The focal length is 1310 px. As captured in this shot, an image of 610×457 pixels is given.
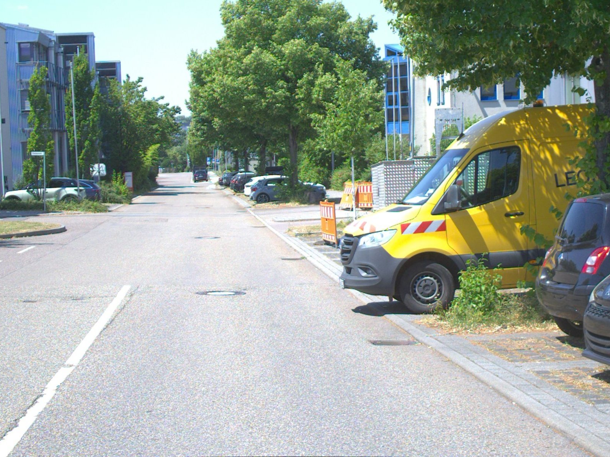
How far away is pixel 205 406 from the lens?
10082 millimetres

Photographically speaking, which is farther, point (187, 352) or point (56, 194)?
point (56, 194)

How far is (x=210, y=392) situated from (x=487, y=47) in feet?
17.4

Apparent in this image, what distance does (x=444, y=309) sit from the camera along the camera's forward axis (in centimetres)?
1556

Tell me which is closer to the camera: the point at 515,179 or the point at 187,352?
the point at 187,352

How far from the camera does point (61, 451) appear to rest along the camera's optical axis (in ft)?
27.3

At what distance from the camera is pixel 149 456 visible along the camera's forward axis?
26.7 ft

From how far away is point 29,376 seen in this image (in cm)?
1195

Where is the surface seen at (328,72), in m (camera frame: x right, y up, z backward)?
(1.13, 7.39, -62.19)

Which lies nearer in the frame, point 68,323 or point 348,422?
point 348,422

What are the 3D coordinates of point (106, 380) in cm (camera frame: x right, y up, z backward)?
(-176, -134, -1156)

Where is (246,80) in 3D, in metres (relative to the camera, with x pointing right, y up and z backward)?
(-2.90, 7.27, -64.71)

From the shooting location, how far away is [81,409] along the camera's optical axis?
9968 mm

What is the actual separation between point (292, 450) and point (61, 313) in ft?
33.1

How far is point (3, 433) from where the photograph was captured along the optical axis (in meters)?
8.97

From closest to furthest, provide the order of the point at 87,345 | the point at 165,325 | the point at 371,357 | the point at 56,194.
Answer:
the point at 371,357, the point at 87,345, the point at 165,325, the point at 56,194

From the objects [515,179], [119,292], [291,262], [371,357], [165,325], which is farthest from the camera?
[291,262]

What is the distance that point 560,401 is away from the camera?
973cm

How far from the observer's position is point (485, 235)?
16545 millimetres

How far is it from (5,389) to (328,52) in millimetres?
53058

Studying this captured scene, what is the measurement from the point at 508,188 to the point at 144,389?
8611mm

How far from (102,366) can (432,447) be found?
16.4 ft

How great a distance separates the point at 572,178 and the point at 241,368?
6235 millimetres
